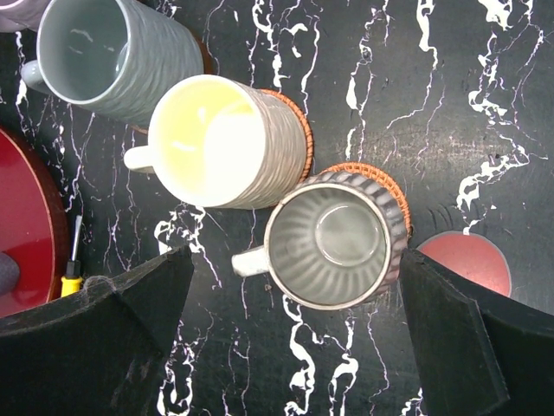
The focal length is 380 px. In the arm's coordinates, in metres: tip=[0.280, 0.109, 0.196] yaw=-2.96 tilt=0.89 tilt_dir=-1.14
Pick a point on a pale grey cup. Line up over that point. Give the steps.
Pale grey cup: at (335, 238)
Where the gripper would land: (359, 228)
Offset right in the picture: about -0.021 m
Offset up in the picture: about -0.009 m
Picture right, in the arm's axes = (cos(yaw), sin(yaw)) = (cos(-2.96), sin(-2.96)) = (-0.984, -0.181)
Picture up, in the arm's axes = (-sin(yaw), cos(yaw)) = (0.181, -0.984)
Move = offset right * picture right + offset up * picture up = -0.021 * (-0.984, -0.181) + (-0.009) * (0.181, -0.984) = (0.019, 0.013) m
Target = tip + move = (0.280, 0.109) + (0.019, 0.013) = (0.299, 0.122) m
Length of the move = sqrt(0.019^2 + 0.013^2) = 0.023 m
Already lined up (within 0.02 m)? 0.023 >= 0.02, so no
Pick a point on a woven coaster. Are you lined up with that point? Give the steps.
Woven coaster: at (310, 140)
Where the gripper would land: (359, 228)
Offset right in the picture: about -0.043 m
Offset up in the picture: about 0.075 m
Picture right, in the arm's axes = (cos(yaw), sin(yaw)) = (cos(-2.96), sin(-2.96)) = (-0.984, -0.181)
Picture up, in the arm's axes = (-sin(yaw), cos(yaw)) = (0.181, -0.984)
Move = offset right * picture right + offset up * picture up = -0.043 * (-0.984, -0.181) + 0.075 * (0.181, -0.984) = (0.056, -0.066) m
Target = tip + move = (0.280, 0.109) + (0.056, -0.066) = (0.336, 0.043) m
Length of the move = sqrt(0.056^2 + (-0.066)^2) = 0.087 m
Lined up (within 0.02 m)? 0.087 >= 0.02, so no
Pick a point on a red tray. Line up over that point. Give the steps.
Red tray: at (4, 210)
Where the gripper would land: (359, 228)
Offset right in the picture: about -0.407 m
Offset up in the picture: about 0.016 m
Picture right, in the arm's axes = (cos(yaw), sin(yaw)) = (cos(-2.96), sin(-2.96)) = (-0.984, -0.181)
Picture up, in the arm's axes = (-sin(yaw), cos(yaw)) = (0.181, -0.984)
Move = offset right * picture right + offset up * picture up = -0.407 * (-0.984, -0.181) + 0.016 * (0.181, -0.984) = (0.403, 0.058) m
Target = tip + move = (0.280, 0.109) + (0.403, 0.058) = (0.683, 0.167) m
Length of the move = sqrt(0.403^2 + 0.058^2) = 0.407 m
Already lined up (within 0.02 m)? 0.407 >= 0.02, so no
